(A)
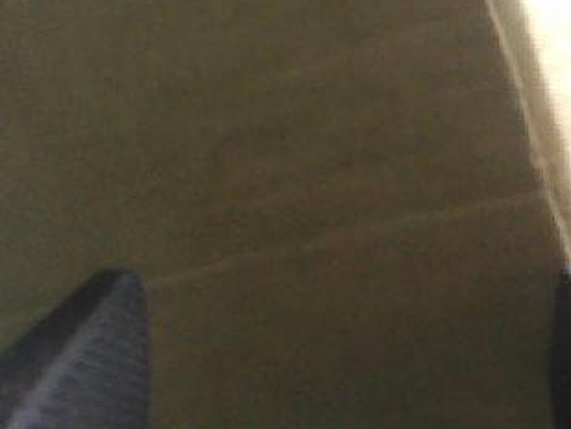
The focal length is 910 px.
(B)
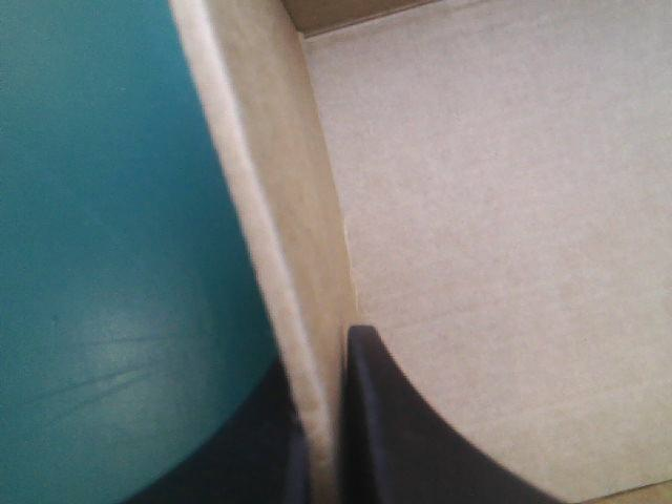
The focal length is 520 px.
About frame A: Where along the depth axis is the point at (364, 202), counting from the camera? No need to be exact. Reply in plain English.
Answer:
It's 126mm away.
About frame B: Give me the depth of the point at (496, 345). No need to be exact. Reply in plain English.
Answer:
I'd estimate 177mm.
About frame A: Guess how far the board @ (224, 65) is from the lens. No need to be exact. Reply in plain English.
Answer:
It's roughly 126mm from the lens.
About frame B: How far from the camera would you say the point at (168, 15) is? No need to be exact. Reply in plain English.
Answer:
174mm, roughly.
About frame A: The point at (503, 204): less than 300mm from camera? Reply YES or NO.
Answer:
YES
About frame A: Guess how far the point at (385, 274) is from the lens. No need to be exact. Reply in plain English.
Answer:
It's about 128mm away.
